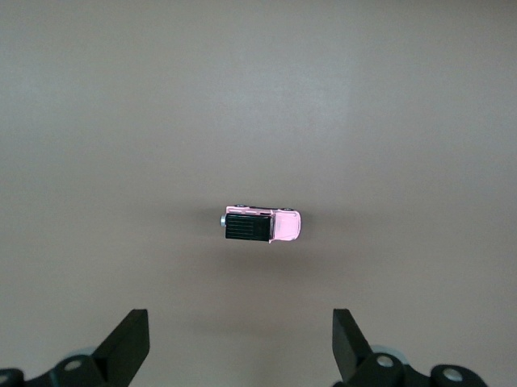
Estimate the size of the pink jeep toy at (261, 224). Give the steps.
Physical size ≈ 13.0 cm
Edge pixels: (220, 221), (300, 227)
Apparent size = √((300 − 220)² + (227 − 221)²) = 80 px
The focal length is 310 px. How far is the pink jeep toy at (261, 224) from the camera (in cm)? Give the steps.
Distance = focal length × physical size ÷ apparent size = 310 × 13.0 ÷ 80 = 50.4 cm
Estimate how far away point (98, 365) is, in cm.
11.1
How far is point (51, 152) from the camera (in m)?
0.554
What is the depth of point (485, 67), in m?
0.489
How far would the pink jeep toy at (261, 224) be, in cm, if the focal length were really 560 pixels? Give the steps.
Distance = focal length × physical size ÷ apparent size = 560 × 13.0 ÷ 80 = 91.0 cm
